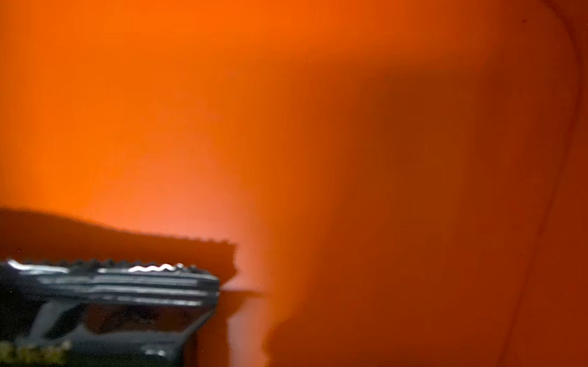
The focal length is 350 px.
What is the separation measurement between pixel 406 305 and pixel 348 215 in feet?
0.10

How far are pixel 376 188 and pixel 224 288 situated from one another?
48 millimetres

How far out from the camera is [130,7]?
8.4 cm

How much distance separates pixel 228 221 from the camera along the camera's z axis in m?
0.09

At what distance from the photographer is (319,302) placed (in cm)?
9.7

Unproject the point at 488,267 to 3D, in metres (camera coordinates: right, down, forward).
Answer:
(0.056, 0.022, 0.094)

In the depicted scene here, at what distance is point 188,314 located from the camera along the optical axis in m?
0.09

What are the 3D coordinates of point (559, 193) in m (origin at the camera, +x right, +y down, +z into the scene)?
(0.072, 0.002, 0.089)

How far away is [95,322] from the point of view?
3.50 inches

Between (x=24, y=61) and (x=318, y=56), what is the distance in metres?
0.07

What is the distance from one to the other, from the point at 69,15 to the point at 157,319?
6.7 cm

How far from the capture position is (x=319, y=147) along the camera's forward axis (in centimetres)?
9.0

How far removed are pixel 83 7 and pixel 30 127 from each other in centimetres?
2.9

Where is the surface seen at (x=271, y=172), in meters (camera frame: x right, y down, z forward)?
(-0.005, -0.002, 0.092)

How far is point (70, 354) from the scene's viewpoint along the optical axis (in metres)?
0.09

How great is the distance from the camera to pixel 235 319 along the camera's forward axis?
0.10 m

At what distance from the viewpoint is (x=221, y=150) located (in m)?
0.09

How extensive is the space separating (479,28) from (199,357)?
109mm
